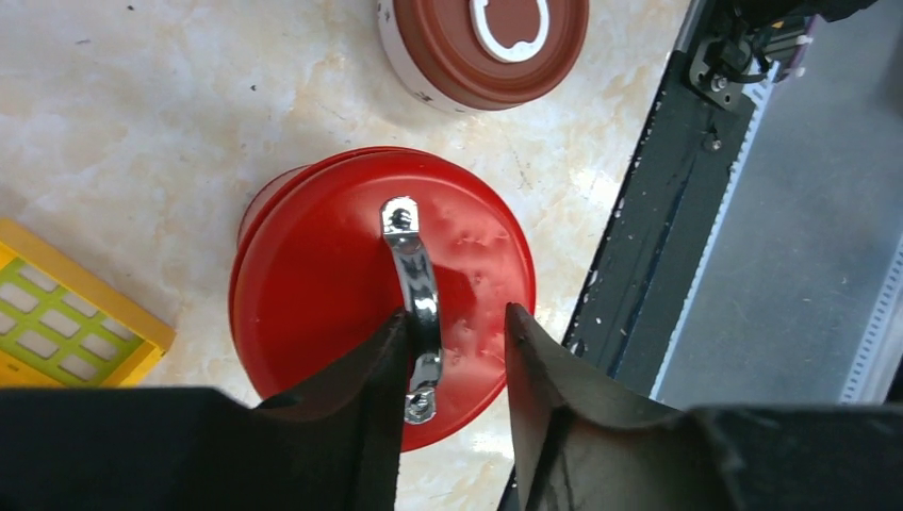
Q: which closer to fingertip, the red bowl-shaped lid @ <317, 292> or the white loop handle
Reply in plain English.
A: Of the red bowl-shaped lid @ <317, 292> and the white loop handle, the manipulator's fingertips sit nearer to the red bowl-shaped lid.
